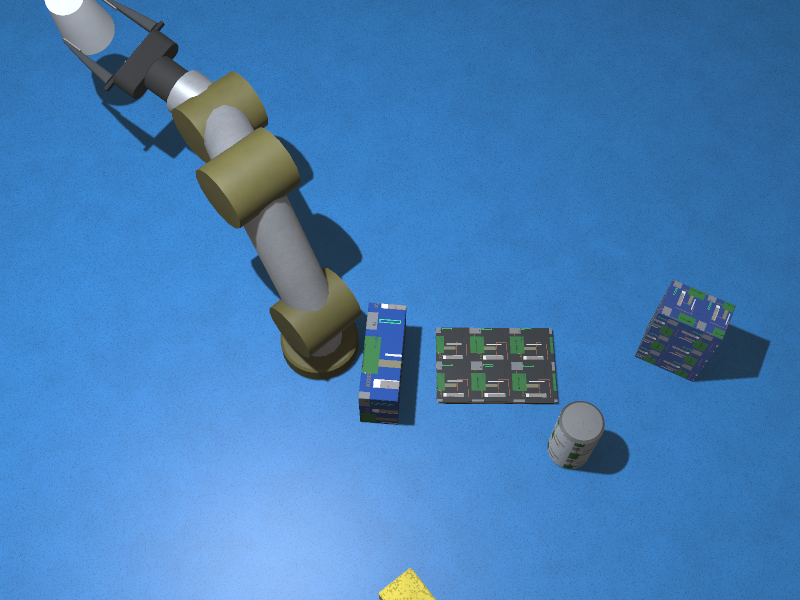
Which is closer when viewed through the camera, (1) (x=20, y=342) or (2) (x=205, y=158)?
(2) (x=205, y=158)

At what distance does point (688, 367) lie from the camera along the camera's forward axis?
58.44 inches

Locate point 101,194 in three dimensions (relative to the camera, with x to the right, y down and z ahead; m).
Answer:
(-0.531, -0.188, 1.677)

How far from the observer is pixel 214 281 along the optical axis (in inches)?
62.83

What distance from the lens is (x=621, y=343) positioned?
1.547 m

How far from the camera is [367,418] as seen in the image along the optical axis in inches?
57.59

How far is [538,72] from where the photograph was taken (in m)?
1.817

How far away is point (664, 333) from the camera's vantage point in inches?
56.54

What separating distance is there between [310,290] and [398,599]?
1.493 feet

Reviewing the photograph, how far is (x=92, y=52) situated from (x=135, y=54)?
0.114m

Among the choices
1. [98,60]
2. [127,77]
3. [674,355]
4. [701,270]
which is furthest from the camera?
[98,60]

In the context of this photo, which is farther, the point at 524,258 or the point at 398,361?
the point at 524,258

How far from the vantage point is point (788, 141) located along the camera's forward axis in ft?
5.721

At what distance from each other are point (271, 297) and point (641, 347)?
61.1 centimetres

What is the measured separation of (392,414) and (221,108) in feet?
1.700

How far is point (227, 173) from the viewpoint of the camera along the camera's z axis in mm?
1219

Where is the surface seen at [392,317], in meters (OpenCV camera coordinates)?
(-0.012, 0.027, 1.454)
